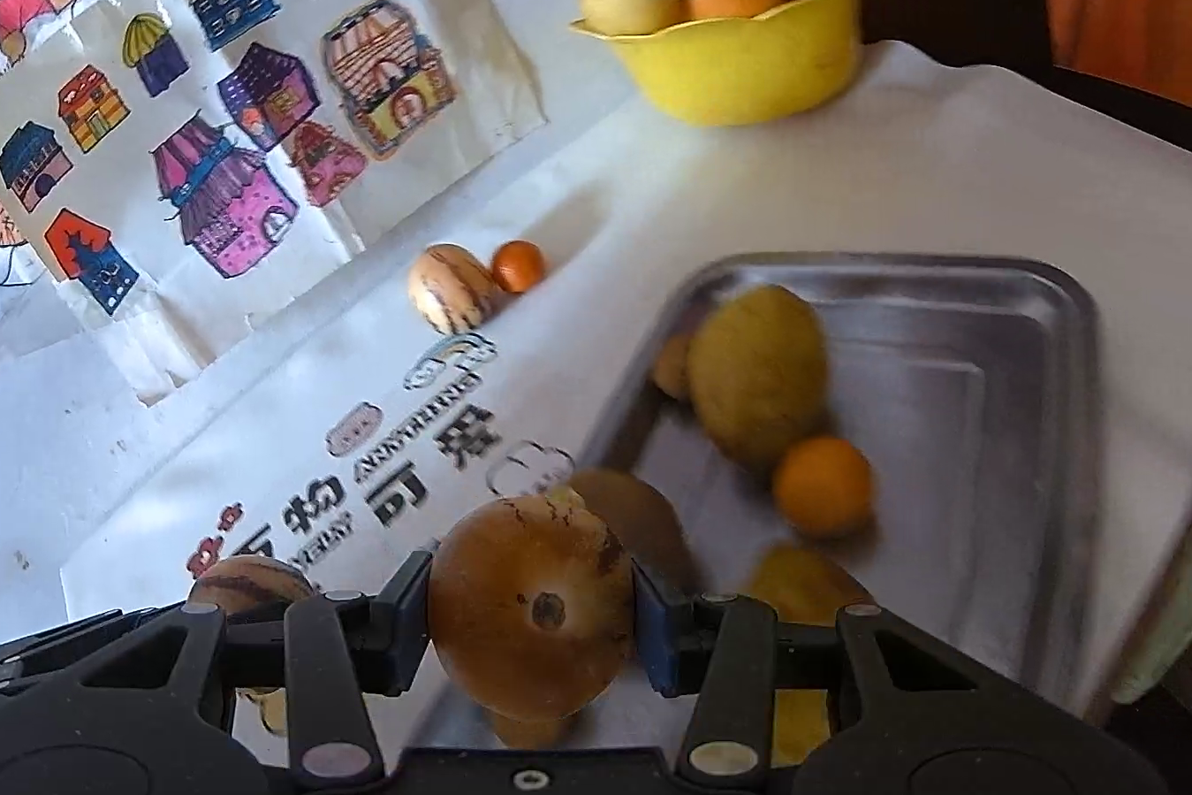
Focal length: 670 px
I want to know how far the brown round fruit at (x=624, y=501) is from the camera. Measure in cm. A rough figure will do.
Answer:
22 centimeters
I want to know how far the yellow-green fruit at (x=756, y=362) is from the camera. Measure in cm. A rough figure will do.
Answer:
22 centimeters
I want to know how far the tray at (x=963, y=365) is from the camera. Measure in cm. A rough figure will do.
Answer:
22 centimeters
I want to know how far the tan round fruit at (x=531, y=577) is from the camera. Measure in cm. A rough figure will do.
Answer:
12 centimeters
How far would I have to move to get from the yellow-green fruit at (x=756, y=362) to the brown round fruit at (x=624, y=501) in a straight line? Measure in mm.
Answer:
68 millimeters
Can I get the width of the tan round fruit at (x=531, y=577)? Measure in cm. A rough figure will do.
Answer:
4 centimeters
